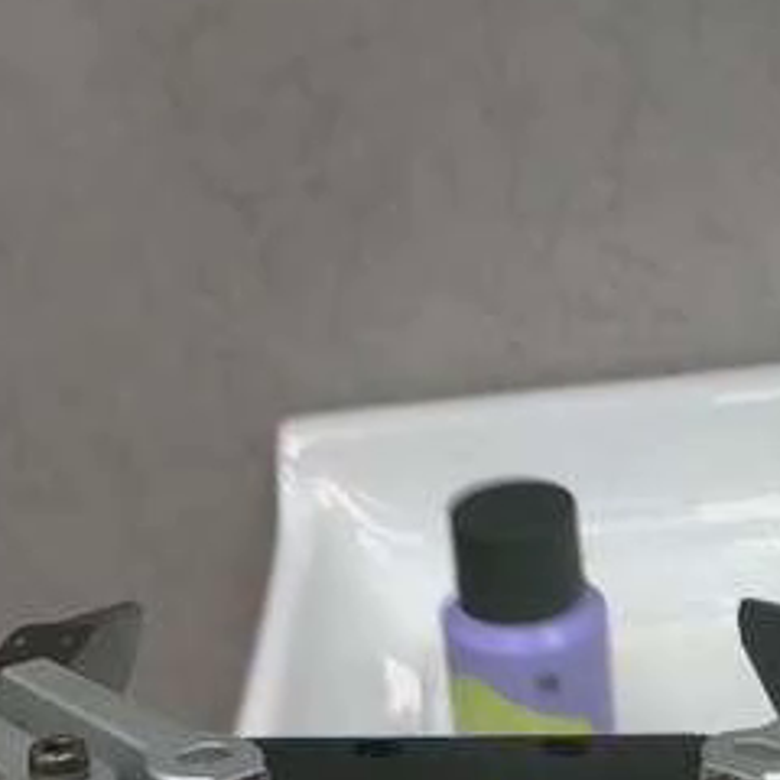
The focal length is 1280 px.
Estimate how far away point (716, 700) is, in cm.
45.4
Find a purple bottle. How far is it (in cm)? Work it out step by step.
Position in the image: (524, 622)
Opposite edges: (442, 614), (601, 604)
Apparent size = sqrt((601 - 442)^2 + (614 - 604)^2) = 159 px
Physical size: about 4.0 cm
Distance from the camera = focal length * physical size / apparent size = 1280 * 4.0 / 159 = 32.2 cm
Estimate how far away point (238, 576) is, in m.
0.59
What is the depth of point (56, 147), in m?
0.52
